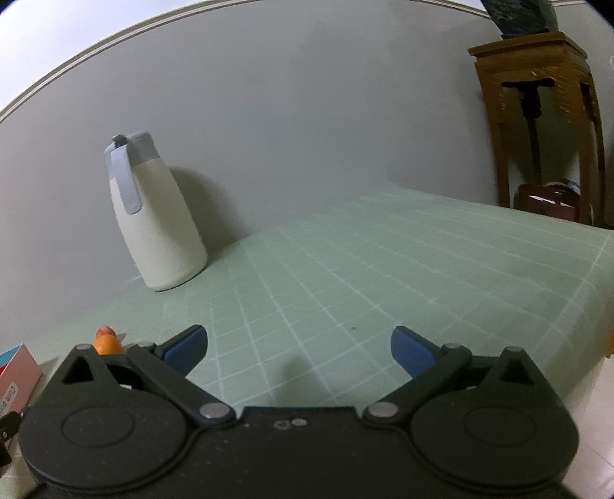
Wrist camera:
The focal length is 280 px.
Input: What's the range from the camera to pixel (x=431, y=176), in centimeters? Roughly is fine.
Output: 68 cm
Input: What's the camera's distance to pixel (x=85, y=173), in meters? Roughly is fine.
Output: 0.45 m
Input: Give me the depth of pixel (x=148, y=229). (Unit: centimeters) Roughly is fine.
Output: 40 cm
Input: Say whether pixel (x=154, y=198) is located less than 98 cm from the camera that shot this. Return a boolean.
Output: true
